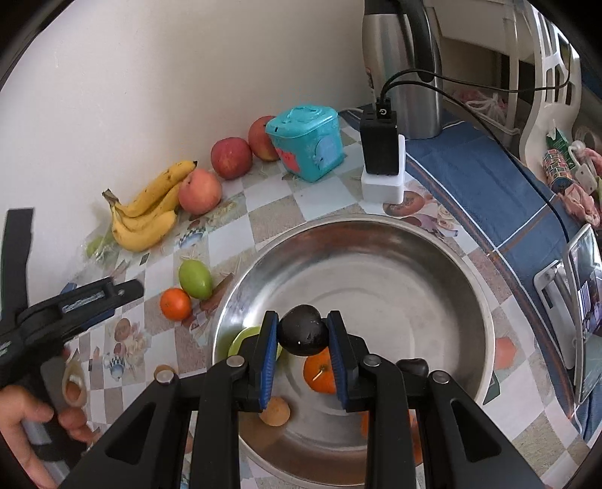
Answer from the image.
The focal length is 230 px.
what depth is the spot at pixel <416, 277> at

19cm.

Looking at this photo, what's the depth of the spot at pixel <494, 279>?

16cm.

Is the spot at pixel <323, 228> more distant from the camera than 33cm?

No.

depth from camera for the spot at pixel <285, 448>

14cm.

